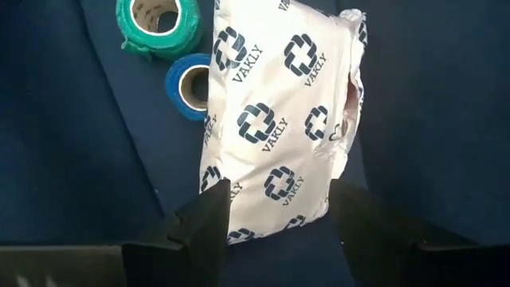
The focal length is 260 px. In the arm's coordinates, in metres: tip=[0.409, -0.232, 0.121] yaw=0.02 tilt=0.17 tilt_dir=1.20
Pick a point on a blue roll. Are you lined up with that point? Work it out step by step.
Blue roll: at (189, 86)
Spot straight below the gripper: (266, 157)
Offset right in the image ≈ -0.050 m
Offset up in the image ≈ 0.043 m
Image right, in the arm's axes = (cos(yaw), sin(yaw)) = (cos(0.02), sin(0.02)) = (1.000, 0.020)
Image up, in the arm's axes = (-sin(yaw), cos(yaw)) = (-0.020, 1.000)
Move = offset right × image right + offset up × image up = -0.050 × (1.000, 0.020) + 0.043 × (-0.020, 1.000) = (-0.051, 0.042) m
Target = tip + move = (0.409, -0.232) + (-0.051, 0.042) = (0.358, -0.190) m
Distance to move = √((-0.051)² + 0.042²) = 0.066 m
Lined up (within 0.02 m)? 0.066 ≥ 0.02, so no
